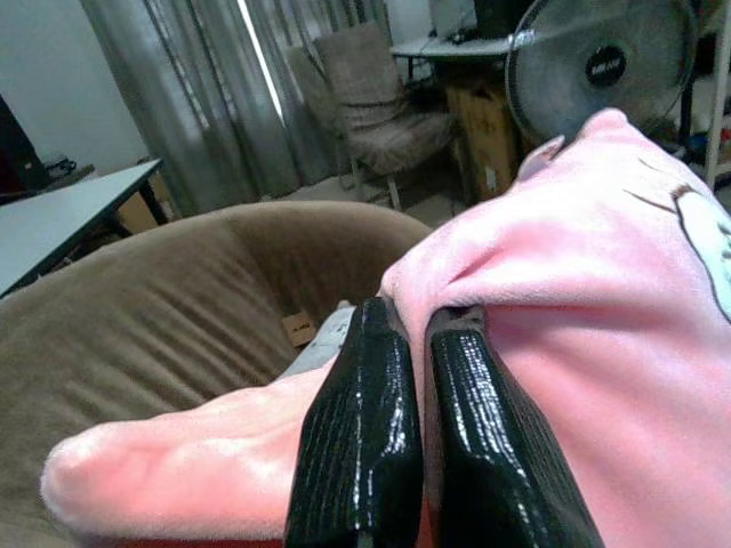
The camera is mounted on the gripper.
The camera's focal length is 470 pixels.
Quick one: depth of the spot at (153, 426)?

It's roughly 11.3 cm from the lens.

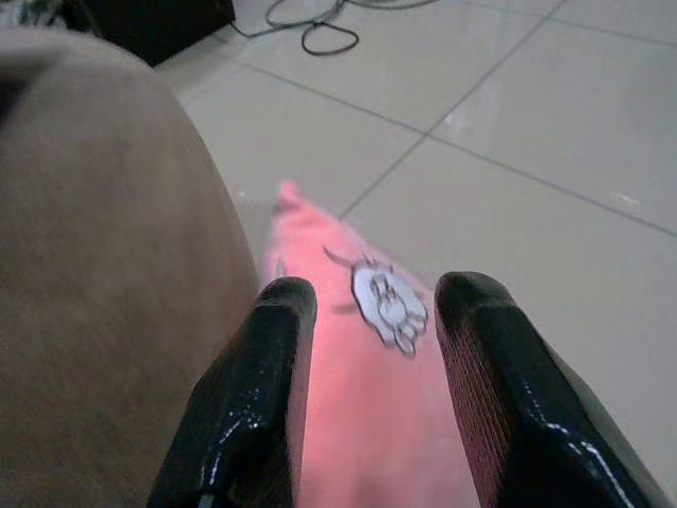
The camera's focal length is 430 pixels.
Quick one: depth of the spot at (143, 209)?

It's roughly 28.3 cm from the lens.

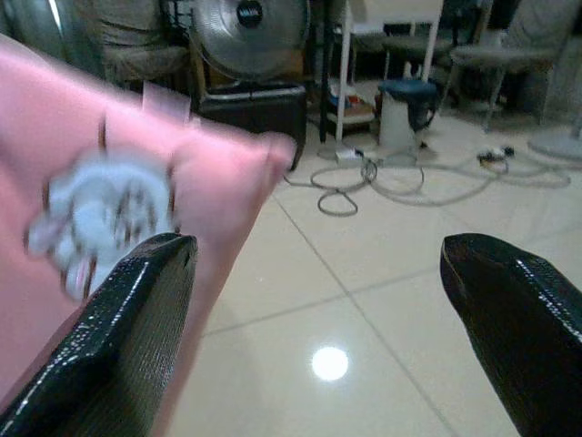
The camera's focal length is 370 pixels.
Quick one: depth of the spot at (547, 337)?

It's roughly 6.5 cm from the lens.

